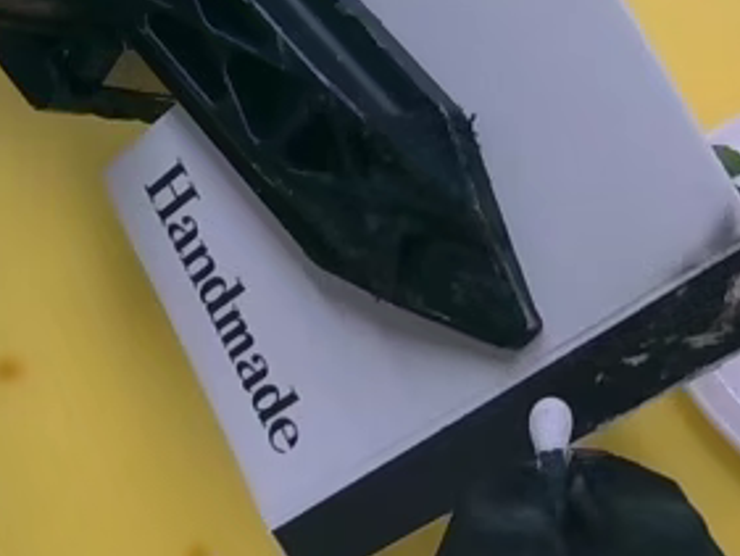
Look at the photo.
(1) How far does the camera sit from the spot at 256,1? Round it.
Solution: 5 inches
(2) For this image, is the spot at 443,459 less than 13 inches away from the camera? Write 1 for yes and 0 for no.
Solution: 1
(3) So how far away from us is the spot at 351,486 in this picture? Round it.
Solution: 6 inches
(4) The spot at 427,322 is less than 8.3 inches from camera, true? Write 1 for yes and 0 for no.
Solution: 1
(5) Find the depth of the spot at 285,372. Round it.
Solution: 6 inches
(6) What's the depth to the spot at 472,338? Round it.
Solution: 5 inches
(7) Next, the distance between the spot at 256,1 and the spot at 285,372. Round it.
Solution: 2 inches
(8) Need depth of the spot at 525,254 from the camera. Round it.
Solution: 5 inches
